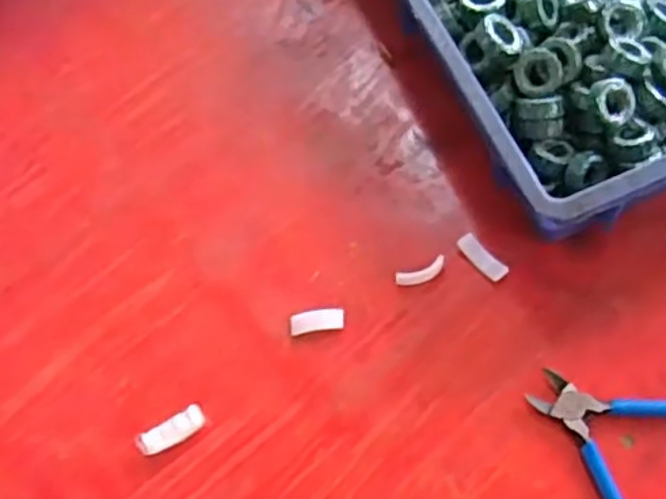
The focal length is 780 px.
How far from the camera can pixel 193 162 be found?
0.589 m

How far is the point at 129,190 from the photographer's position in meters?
0.588

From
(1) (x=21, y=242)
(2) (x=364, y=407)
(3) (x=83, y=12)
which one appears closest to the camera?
(2) (x=364, y=407)

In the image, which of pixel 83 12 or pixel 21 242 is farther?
pixel 83 12

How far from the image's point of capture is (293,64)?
0.606 meters

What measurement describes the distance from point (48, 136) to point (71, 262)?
0.357ft

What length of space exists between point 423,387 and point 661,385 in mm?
153

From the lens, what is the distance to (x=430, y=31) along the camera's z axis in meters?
0.510

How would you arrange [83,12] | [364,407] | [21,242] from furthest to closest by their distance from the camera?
[83,12], [21,242], [364,407]

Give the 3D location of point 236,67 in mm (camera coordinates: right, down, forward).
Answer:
(-67, -138, 613)

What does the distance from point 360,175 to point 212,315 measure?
13.9 cm

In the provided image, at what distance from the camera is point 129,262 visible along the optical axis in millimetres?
562

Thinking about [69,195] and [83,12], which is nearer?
[69,195]

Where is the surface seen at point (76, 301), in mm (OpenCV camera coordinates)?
(-162, 35, 554)

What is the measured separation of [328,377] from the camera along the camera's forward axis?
50.3 centimetres

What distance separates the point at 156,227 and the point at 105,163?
0.068 m

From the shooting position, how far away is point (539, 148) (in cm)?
49.5

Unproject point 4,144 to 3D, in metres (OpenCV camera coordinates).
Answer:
(-0.229, -0.076, 0.619)

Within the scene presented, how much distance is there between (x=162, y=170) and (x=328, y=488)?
26.0 centimetres

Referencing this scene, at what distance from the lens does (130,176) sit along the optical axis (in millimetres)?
593

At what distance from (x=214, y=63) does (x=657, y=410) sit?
409 millimetres

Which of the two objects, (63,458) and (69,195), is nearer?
(63,458)

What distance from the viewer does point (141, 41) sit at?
63.9 centimetres
